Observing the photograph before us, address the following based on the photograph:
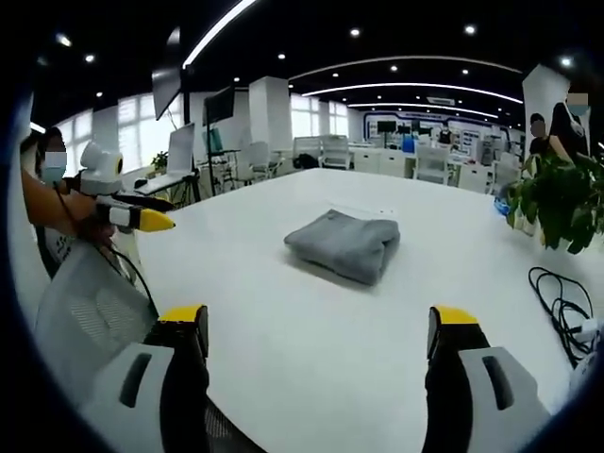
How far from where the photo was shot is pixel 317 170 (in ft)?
4.425

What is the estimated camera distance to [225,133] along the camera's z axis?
4167mm

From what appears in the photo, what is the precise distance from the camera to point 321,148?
10.173 feet

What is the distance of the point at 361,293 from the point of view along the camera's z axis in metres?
0.295

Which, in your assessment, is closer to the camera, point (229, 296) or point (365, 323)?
point (365, 323)

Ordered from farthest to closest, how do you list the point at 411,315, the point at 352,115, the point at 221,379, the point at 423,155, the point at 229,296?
1. the point at 352,115
2. the point at 423,155
3. the point at 229,296
4. the point at 411,315
5. the point at 221,379

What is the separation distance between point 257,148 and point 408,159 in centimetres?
267.7

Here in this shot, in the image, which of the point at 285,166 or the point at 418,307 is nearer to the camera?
the point at 418,307

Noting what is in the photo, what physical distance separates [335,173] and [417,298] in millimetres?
1058

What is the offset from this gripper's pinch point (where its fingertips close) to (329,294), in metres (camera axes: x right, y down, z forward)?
(0.018, 0.060, 0.170)

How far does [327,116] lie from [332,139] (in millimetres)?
3650

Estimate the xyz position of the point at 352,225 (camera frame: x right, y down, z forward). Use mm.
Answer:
(89, 7, 421)

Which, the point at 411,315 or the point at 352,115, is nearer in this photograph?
the point at 411,315

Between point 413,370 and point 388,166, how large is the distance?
2.805 meters

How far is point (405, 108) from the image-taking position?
5.370 meters

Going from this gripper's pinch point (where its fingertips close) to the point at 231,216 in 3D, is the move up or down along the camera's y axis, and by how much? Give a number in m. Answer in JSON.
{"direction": "up", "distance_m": 0.072}

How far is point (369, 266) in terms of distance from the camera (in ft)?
0.968

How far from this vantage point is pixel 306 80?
4464mm

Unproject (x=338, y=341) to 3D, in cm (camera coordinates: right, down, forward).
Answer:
(3.4, 15.2, 21.9)

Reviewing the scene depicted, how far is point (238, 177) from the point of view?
312.8cm

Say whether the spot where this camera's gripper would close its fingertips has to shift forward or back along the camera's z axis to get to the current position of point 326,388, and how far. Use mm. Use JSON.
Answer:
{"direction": "forward", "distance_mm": 31}

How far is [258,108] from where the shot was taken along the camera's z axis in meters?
4.016

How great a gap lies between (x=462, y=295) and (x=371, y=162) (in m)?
2.763

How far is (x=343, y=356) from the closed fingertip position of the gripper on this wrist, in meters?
0.130

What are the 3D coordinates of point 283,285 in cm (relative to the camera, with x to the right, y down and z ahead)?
(-4.7, 10.8, 32.3)

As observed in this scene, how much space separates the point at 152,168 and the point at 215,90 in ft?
9.430

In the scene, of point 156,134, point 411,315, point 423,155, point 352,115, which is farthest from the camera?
point 352,115
